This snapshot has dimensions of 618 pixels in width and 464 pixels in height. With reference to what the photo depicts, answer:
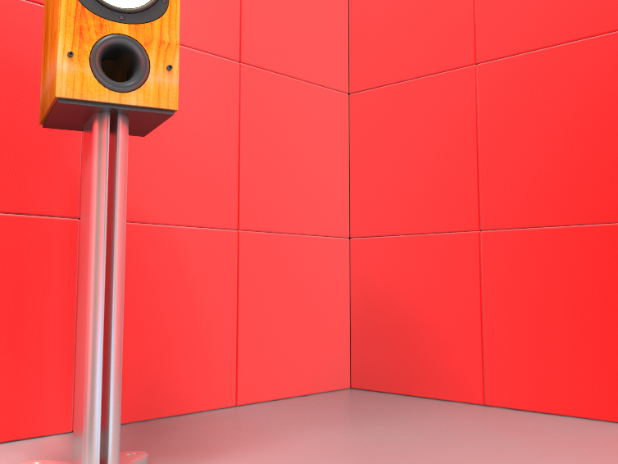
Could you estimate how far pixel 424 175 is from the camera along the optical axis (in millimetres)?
2269

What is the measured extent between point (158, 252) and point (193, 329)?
233mm

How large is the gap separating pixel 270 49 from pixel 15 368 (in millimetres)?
1190

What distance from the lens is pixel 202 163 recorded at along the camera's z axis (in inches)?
79.6

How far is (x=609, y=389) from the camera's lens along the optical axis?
1849 mm

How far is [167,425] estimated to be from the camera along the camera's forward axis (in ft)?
5.91

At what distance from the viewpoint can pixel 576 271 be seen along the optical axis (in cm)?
192

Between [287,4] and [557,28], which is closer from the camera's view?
[557,28]

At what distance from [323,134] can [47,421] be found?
1232 millimetres

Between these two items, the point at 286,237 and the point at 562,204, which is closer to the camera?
the point at 562,204

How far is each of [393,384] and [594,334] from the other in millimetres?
674

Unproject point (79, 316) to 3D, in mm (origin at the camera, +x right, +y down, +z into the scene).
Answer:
(-408, 150, 1294)

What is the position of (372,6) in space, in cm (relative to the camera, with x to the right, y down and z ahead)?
(22, -77, 245)

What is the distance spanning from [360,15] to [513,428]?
1.45 metres

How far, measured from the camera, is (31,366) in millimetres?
1644

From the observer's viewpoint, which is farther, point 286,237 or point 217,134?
point 286,237

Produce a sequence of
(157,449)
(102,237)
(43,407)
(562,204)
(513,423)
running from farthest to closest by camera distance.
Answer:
1. (562,204)
2. (513,423)
3. (43,407)
4. (157,449)
5. (102,237)

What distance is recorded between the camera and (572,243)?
1.93 metres

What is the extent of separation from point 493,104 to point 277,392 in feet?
3.49

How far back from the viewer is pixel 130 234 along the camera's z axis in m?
1.85

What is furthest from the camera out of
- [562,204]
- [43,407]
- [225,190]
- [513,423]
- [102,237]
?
[225,190]

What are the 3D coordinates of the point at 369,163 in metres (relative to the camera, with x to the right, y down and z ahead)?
(0.20, -0.23, 2.43)

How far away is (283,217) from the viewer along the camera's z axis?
2.24 metres
